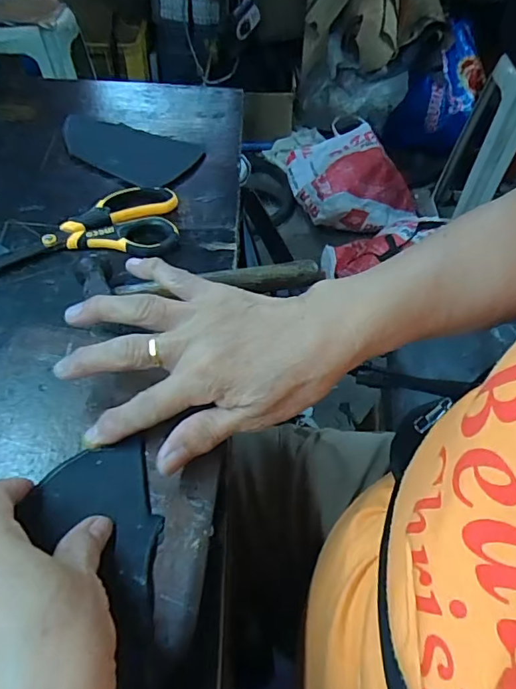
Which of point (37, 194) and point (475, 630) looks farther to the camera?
point (37, 194)

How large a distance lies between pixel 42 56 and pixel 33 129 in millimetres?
927

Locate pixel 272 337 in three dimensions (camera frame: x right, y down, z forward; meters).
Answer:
(0.008, -0.004, 0.275)

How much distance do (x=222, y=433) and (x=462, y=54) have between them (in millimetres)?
1905

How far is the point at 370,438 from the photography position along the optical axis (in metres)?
0.444

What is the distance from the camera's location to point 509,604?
18.3cm

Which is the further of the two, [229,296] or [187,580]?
[229,296]

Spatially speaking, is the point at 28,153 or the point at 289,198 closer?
the point at 28,153

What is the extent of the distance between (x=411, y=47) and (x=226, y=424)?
1.814m

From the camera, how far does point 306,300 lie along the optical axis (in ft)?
0.968

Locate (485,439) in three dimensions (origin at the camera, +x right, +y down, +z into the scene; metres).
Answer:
(0.094, 0.039, 0.204)

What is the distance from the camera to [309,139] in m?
1.882

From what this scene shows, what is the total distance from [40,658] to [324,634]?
18.3cm

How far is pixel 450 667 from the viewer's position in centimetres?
19.1

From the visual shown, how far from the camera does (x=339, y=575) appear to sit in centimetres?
30.5

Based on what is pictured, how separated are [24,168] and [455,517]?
0.512 m

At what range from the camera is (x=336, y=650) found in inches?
10.95

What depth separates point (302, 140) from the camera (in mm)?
1871

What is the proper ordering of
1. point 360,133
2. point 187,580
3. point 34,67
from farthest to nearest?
point 360,133 → point 34,67 → point 187,580

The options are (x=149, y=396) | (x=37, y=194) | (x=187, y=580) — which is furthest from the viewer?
(x=37, y=194)

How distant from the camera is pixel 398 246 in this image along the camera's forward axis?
1.319 meters

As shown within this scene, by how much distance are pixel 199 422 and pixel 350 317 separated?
10.4cm

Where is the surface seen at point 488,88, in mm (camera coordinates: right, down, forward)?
(650, -723, 1339)
